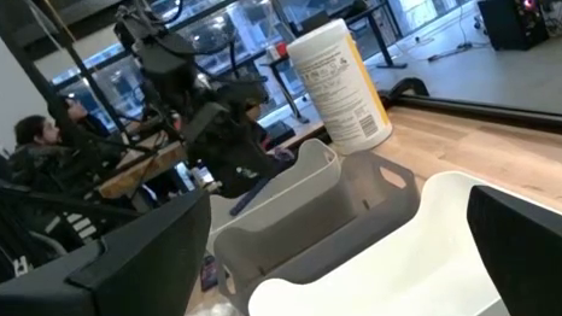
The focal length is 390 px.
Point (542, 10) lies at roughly 286cm from the camera.
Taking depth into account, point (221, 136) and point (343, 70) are 23cm apart.
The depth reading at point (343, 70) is 61cm.
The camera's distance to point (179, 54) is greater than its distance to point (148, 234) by 41cm.
